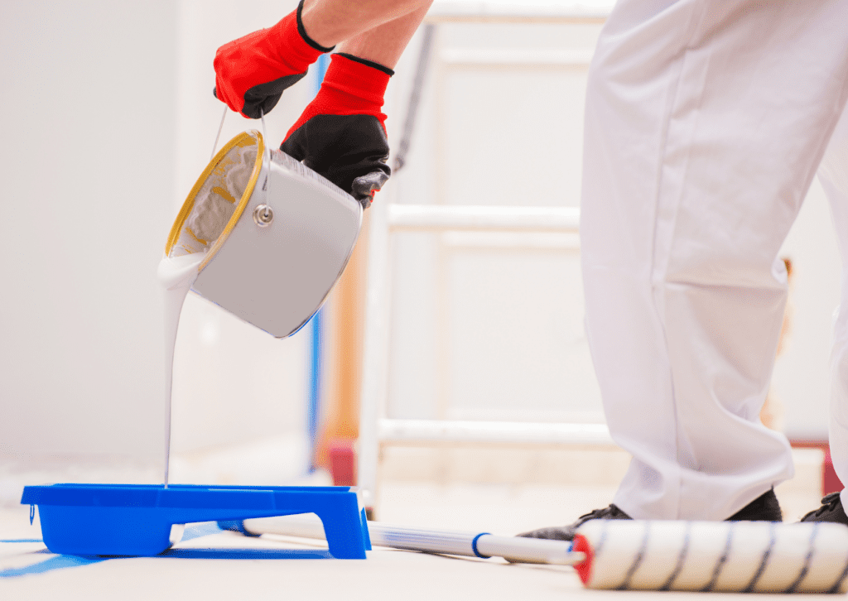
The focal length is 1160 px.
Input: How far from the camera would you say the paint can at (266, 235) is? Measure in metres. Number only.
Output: 1.187
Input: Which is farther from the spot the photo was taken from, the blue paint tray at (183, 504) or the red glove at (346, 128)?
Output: red glove
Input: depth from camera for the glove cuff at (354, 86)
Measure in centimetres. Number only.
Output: 136.9
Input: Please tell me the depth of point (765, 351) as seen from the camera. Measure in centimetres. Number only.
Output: 121.0
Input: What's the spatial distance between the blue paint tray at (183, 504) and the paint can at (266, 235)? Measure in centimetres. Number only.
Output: 28.3
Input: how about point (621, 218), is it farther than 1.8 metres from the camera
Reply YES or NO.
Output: NO.
